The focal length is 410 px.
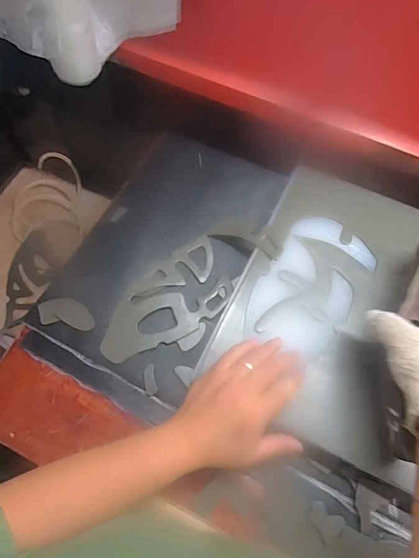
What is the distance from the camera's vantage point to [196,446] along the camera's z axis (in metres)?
0.384

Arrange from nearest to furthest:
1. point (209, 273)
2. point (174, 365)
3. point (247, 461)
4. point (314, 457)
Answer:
point (247, 461), point (314, 457), point (174, 365), point (209, 273)

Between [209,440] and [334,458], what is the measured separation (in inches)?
5.59

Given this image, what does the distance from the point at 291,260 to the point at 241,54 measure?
0.249m

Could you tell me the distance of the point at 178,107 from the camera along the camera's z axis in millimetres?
641

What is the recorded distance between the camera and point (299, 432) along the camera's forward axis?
0.440 meters

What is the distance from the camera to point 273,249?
502 millimetres

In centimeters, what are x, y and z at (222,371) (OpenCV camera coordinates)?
(1.4, 9.6, 41.7)

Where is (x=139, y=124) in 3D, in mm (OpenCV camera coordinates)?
(-116, -256, 672)

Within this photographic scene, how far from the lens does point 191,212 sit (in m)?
0.563

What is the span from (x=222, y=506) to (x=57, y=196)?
27.33 inches

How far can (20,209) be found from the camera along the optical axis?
85.1cm

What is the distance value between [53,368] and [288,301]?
287 millimetres

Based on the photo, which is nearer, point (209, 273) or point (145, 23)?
point (145, 23)

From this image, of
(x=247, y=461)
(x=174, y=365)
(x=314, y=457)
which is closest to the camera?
(x=247, y=461)

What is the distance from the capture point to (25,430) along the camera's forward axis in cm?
45.0

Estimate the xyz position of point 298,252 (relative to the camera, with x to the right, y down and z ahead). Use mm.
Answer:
(110, -33, 500)

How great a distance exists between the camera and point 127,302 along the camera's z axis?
496 millimetres

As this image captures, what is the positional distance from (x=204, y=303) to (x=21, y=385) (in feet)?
0.768

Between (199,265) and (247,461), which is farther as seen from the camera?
(199,265)

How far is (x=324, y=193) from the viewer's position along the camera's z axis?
53.8 cm

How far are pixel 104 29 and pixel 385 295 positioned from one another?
15.81 inches
